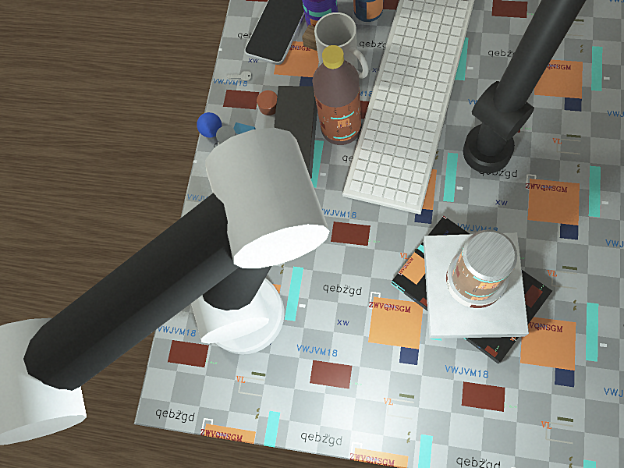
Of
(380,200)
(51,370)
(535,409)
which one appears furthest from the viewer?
(380,200)

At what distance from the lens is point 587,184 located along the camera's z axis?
1004 mm

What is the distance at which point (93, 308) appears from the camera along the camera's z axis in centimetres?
60.5

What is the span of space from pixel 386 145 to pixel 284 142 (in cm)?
47.6

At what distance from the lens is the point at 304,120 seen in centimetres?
104.1

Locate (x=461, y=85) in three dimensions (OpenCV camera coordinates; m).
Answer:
(0.257, -0.256, 1.081)

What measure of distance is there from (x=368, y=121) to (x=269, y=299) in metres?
0.347

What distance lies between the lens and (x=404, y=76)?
3.548 feet

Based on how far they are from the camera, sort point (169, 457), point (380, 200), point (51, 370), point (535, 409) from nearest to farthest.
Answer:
point (51, 370) → point (535, 409) → point (380, 200) → point (169, 457)

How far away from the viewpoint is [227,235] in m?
0.582

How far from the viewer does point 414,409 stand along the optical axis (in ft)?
3.026

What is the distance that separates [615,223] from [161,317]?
0.728m

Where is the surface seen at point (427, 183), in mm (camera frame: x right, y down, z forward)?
(188, -81, 1017)

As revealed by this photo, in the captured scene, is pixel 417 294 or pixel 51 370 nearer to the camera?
pixel 51 370

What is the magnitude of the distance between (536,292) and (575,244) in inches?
4.25

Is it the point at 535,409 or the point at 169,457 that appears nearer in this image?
the point at 535,409

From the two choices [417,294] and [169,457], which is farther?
[169,457]

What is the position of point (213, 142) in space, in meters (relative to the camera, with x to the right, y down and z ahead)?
(-0.172, -0.160, 1.094)

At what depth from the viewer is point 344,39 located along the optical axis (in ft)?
3.563

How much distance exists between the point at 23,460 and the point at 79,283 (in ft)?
1.616

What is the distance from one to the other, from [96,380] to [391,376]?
107.6 centimetres

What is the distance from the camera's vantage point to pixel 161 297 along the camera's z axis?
23.50 inches

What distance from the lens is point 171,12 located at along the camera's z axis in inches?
82.21
